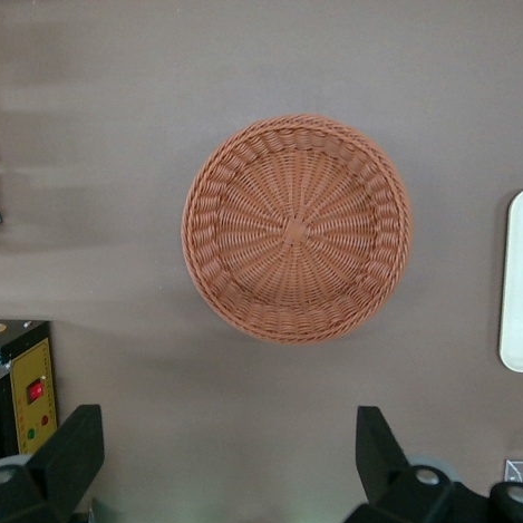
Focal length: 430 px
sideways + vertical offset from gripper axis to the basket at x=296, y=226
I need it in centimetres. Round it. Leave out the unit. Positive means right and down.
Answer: (+6, -4)
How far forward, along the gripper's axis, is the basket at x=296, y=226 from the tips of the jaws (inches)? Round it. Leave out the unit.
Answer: 17
